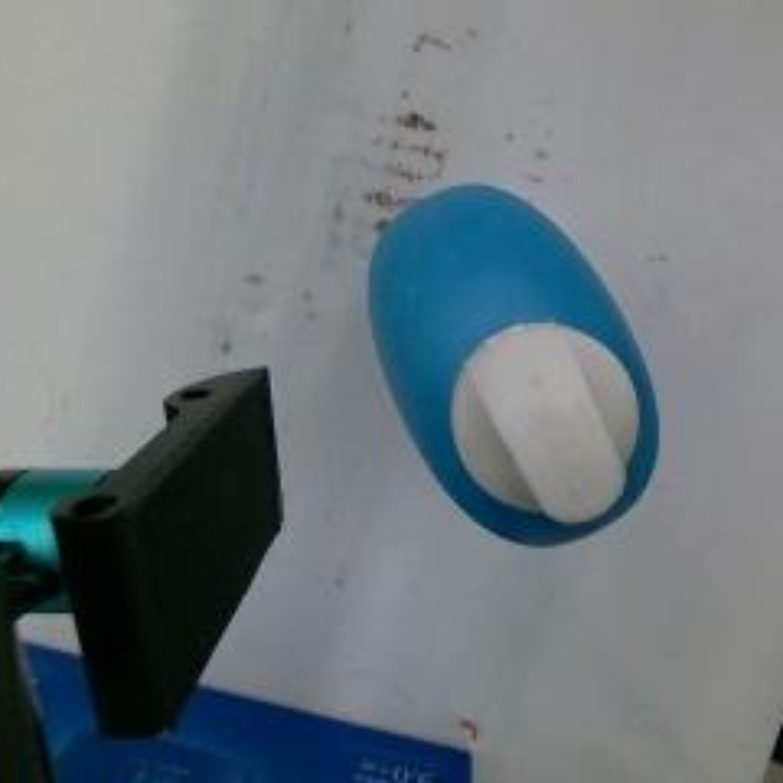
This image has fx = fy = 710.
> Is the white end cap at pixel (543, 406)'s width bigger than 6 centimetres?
no
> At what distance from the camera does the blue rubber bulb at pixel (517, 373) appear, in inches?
4.7 inches
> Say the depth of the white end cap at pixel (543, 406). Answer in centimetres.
11.5 centimetres
